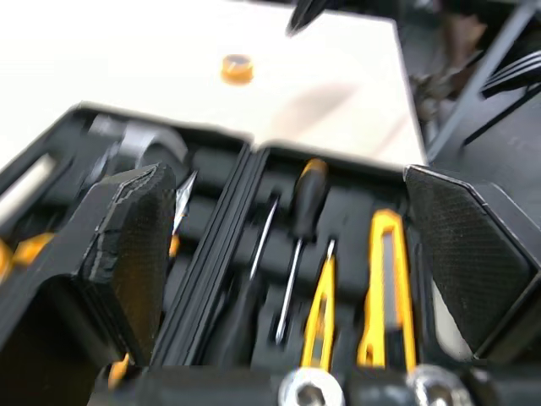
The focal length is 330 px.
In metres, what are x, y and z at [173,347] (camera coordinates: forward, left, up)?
(0.195, 0.057, -0.085)

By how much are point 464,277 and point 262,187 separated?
0.735ft

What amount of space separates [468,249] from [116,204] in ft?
0.240

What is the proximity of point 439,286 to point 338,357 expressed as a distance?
14.7 cm

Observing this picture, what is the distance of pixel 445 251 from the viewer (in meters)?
0.079

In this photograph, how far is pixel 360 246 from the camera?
0.846 feet

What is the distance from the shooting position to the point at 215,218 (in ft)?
0.855

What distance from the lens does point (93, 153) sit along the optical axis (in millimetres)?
299

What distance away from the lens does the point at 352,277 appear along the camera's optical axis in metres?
0.239

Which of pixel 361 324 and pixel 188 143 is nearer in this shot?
pixel 361 324

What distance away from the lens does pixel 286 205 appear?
27.4cm

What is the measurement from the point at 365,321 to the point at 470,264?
0.166m

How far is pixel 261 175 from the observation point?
29.4 cm

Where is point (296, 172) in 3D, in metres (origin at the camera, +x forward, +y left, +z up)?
(0.300, -0.023, 0.026)

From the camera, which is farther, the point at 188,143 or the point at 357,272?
the point at 188,143

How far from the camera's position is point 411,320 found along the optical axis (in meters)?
0.220

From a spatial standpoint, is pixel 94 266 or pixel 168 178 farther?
pixel 168 178

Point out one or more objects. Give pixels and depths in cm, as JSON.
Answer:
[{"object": "knife", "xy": [385, 288], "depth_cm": 23.3}, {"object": "screwdrivers", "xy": [298, 225], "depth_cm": 26.4}]
